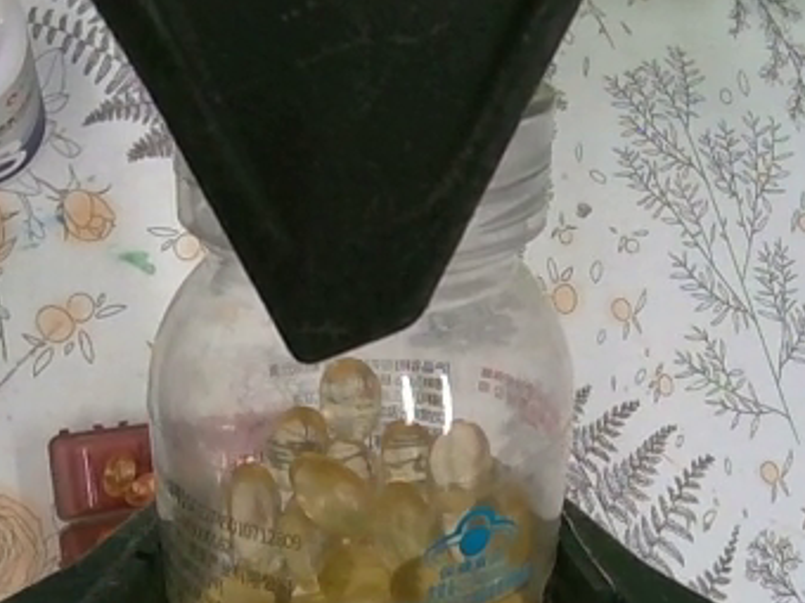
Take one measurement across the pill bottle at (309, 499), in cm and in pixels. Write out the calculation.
Actual size ≈ 4.7 cm
Edge pixels: (159, 510), (565, 482)
Size in the image = √((565 - 159)² + (510 - 482)²) = 407 px
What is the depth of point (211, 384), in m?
0.096
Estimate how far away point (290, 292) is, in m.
0.079
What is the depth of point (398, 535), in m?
0.094
